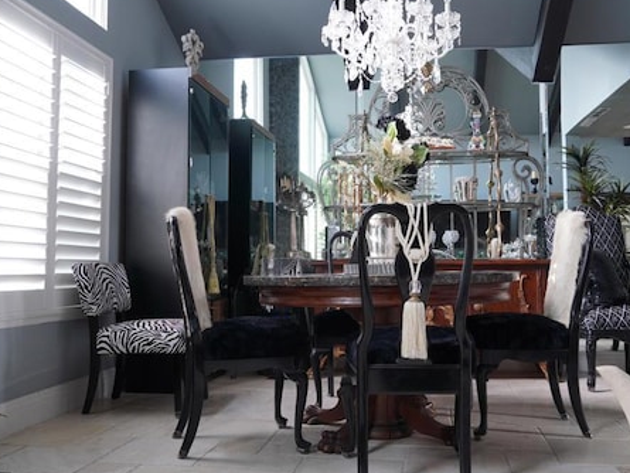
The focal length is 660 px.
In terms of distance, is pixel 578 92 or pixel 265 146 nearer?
pixel 265 146

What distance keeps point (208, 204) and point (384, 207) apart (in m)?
2.45

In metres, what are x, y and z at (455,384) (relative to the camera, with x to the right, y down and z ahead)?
(0.45, 0.47, 2.09)

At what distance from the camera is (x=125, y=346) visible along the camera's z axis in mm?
3324

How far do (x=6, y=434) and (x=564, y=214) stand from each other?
264 cm

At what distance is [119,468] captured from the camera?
2.41m

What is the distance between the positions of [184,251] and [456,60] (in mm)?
10258

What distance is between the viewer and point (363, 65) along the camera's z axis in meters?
4.13

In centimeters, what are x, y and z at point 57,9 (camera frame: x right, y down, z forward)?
(-130, -115, 340)

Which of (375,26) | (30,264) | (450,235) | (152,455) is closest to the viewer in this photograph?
(152,455)

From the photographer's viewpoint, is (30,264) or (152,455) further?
(30,264)

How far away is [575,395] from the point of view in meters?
2.74

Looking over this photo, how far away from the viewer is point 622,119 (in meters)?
6.28

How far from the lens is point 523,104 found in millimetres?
11916

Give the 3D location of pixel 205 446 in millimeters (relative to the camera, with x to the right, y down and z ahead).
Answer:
(-436, 844, 2684)

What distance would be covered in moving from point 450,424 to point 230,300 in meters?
2.18

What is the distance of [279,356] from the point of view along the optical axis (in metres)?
2.53

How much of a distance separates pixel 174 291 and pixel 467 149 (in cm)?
259

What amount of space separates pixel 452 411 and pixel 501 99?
977 centimetres

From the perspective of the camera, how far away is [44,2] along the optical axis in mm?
3295

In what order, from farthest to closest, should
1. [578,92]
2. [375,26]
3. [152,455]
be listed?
[578,92] > [375,26] > [152,455]

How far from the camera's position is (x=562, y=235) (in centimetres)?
288
